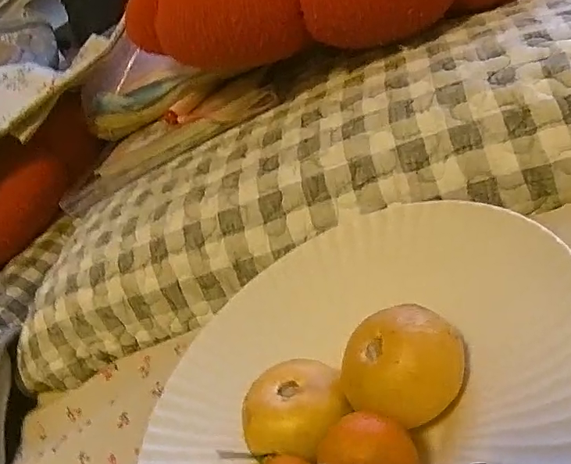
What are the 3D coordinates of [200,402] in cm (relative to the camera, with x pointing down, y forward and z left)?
(8.3, 27.9, 4.4)

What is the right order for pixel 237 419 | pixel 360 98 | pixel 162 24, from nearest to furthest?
1. pixel 237 419
2. pixel 360 98
3. pixel 162 24

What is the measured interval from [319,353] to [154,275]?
0.161 m

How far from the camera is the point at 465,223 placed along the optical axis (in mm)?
256

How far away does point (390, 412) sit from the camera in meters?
0.208

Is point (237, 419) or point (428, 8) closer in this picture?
point (237, 419)

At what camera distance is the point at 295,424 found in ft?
0.725

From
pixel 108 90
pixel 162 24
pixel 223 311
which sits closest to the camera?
pixel 223 311

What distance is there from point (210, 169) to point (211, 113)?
102mm

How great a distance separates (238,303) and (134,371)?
0.450ft

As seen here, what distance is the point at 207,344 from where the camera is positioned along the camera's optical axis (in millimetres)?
300

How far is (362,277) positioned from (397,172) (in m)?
0.071

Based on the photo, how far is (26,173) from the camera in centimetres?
61.2

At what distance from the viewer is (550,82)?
291 mm

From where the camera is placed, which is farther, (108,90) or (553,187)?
(108,90)

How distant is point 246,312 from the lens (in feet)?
1.002

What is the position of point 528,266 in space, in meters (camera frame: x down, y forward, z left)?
(0.012, 0.218, -0.096)

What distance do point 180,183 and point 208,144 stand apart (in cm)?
5.4

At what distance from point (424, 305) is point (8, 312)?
42.7 centimetres

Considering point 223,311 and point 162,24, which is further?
point 162,24

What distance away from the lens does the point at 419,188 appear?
12.36 inches

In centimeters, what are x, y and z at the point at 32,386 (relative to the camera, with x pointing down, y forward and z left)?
(12.3, 46.5, 22.7)

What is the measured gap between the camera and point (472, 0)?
395 mm
